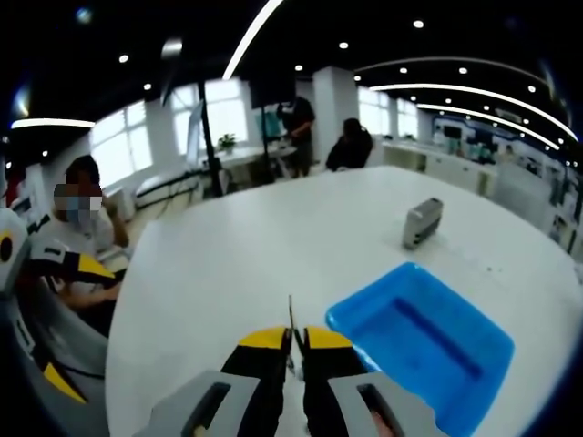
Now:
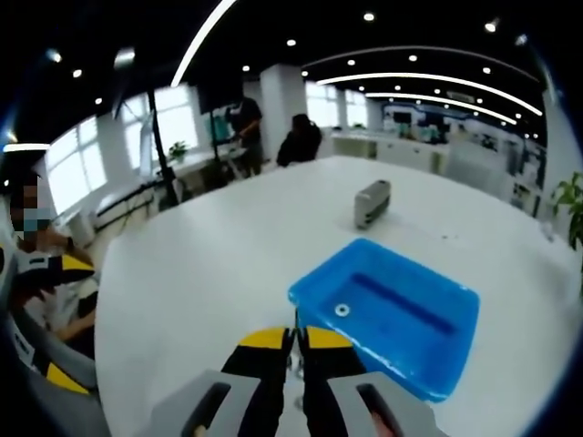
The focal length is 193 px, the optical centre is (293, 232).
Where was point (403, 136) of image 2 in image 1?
[452, 151]
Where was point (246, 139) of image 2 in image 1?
[296, 139]
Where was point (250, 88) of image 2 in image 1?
[302, 88]
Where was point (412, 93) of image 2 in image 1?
[462, 107]
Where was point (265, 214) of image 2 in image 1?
[311, 219]
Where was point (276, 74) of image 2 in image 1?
[329, 76]
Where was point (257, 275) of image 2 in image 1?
[294, 284]
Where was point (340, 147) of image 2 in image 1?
[390, 156]
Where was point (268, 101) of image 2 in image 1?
[320, 103]
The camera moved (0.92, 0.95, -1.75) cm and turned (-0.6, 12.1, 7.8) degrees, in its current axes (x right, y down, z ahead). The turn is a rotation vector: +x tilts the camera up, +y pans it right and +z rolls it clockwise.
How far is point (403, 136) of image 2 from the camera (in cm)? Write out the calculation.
Match in image 1: (452, 151)
Lens distortion: too large to triangulate
Depth by eye ≈ 388.4 cm
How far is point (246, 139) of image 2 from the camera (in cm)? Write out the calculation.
Match in image 1: (296, 139)
Lens distortion: too large to triangulate
Depth by eye ≈ 211.1 cm
